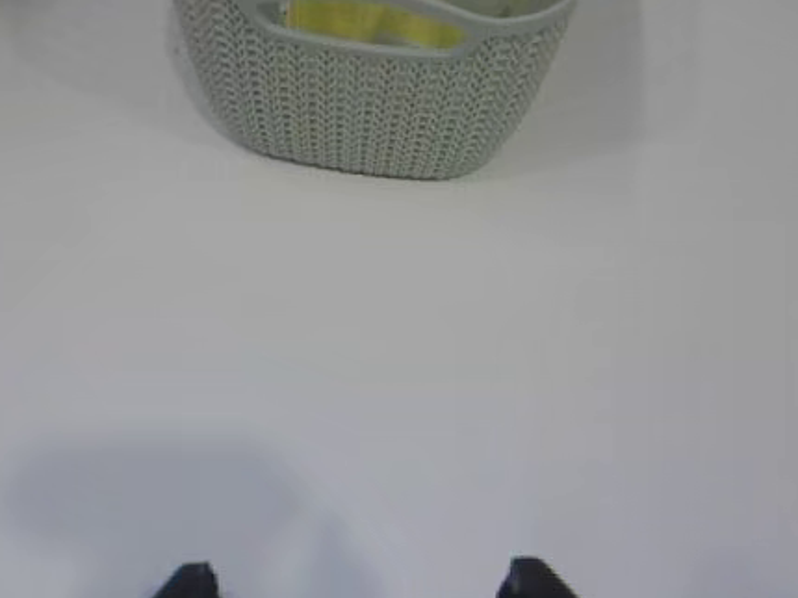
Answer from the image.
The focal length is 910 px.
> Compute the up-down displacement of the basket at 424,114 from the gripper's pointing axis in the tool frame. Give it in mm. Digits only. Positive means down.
-28
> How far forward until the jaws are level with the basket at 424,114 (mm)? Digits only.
252
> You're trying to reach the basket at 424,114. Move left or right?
right
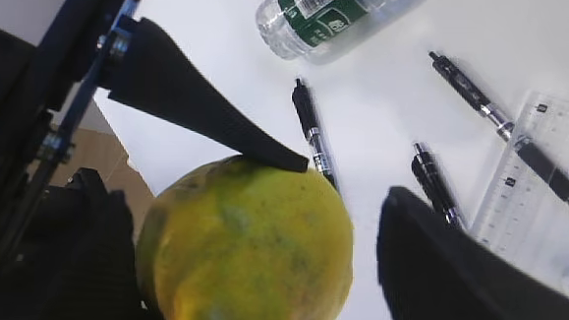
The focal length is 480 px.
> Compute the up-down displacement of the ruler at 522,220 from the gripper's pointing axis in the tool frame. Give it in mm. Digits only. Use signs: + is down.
123
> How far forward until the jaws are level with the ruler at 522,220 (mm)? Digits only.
144
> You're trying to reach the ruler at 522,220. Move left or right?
right
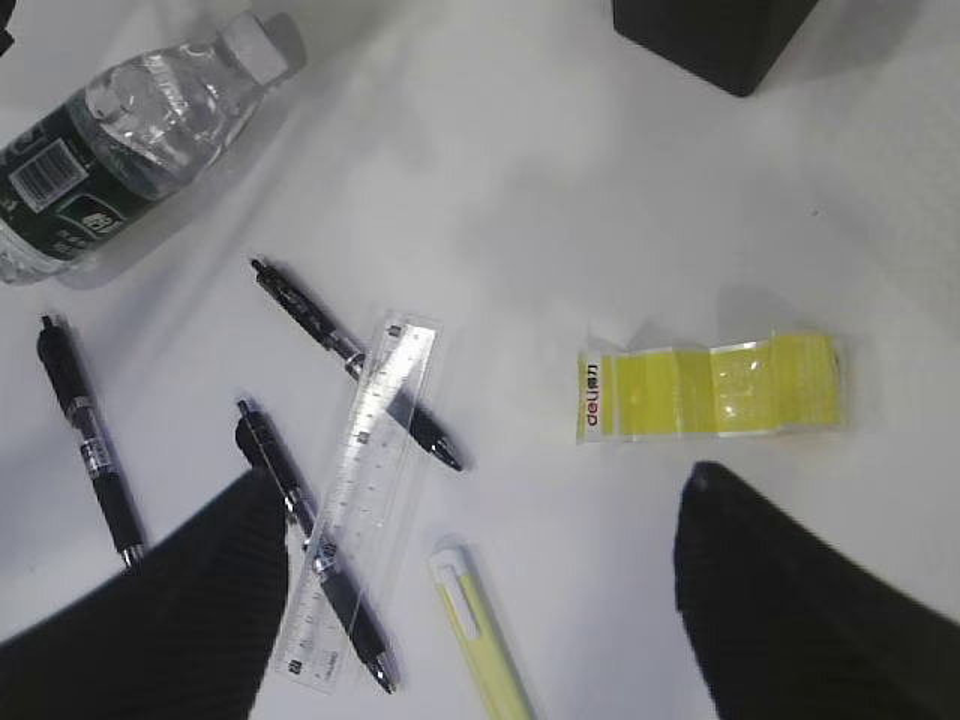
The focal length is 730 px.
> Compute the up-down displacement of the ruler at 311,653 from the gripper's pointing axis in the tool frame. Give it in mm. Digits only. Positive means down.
189
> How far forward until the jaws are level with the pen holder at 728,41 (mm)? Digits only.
221
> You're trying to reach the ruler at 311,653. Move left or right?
left
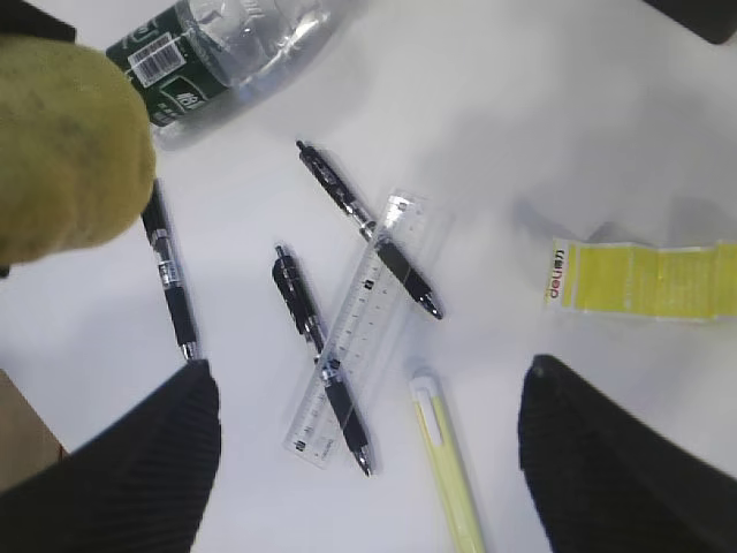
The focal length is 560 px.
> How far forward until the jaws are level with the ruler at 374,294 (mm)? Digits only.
199
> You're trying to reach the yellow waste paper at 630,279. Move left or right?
right
